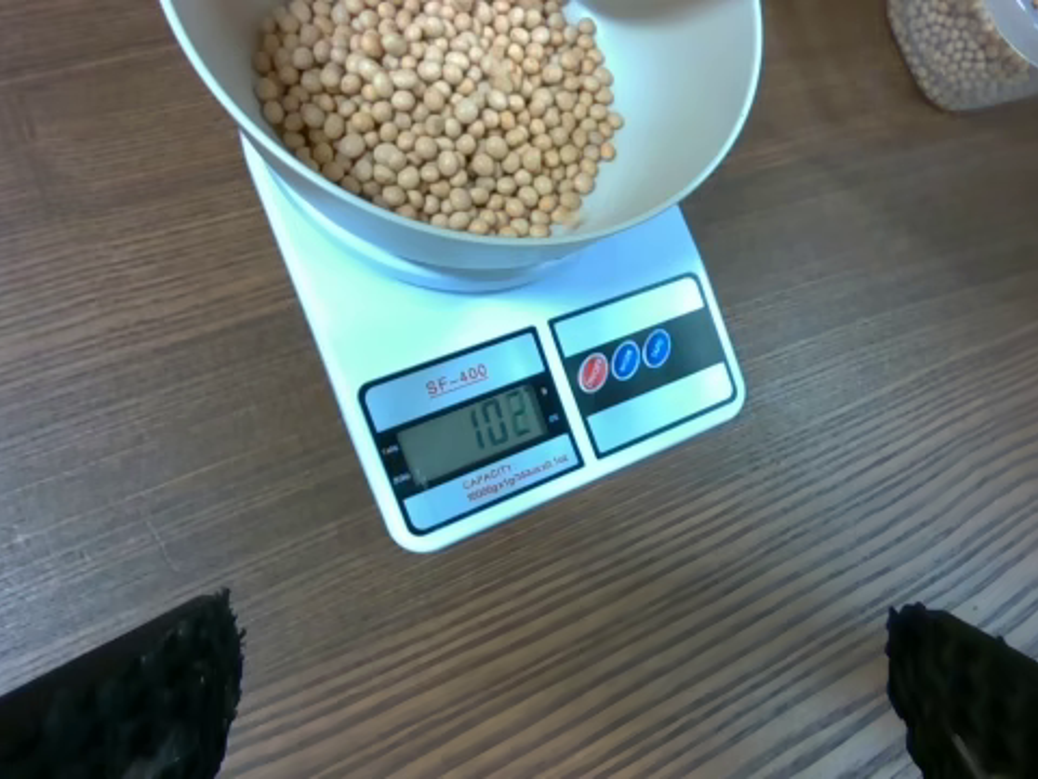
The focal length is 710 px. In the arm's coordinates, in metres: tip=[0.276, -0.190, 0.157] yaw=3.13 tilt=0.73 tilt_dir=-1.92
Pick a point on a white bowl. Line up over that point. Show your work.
White bowl: pixel (682, 44)
Spot straight below the gripper: (446, 582)
Offset right in the image ≈ 0.064 m
Offset up in the image ≈ 0.183 m
Image right, in the arm's axes = (cos(yaw), sin(yaw)) = (cos(3.13), sin(3.13)) = (-1.000, 0.012)
Image up, in the arm's axes = (-sin(yaw), cos(yaw)) = (-0.012, -1.000)
Move = offset right · image right + offset up · image up = 0.064 · (-1.000, 0.012) + 0.183 · (-0.012, -1.000) = (-0.066, -0.182) m
New position = tip + move = (0.276, -0.190) + (-0.066, -0.182) = (0.210, -0.372) m
Distance to move = √((-0.066)² + (-0.182)²) = 0.194 m
Lined up before moving (within 0.02 m)? 0.194 ≥ 0.02, so no
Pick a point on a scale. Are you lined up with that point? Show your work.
Scale: pixel (524, 377)
Spot straight below the gripper: (446, 582)
Offset right in the image ≈ 0.023 m
Offset up in the image ≈ 0.073 m
Image right, in the arm's axes = (cos(yaw), sin(yaw)) = (cos(3.13), sin(3.13)) = (-1.000, 0.012)
Image up, in the arm's axes = (-sin(yaw), cos(yaw)) = (-0.012, -1.000)
Move = offset right · image right + offset up · image up = 0.023 · (-1.000, 0.012) + 0.073 · (-0.012, -1.000) = (-0.024, -0.073) m
New position = tip + move = (0.276, -0.190) + (-0.024, -0.073) = (0.252, -0.263) m
Distance to move = √((-0.024)² + (-0.073)²) = 0.077 m
Lined up (within 0.02 m)? 0.077 ≥ 0.02, so no
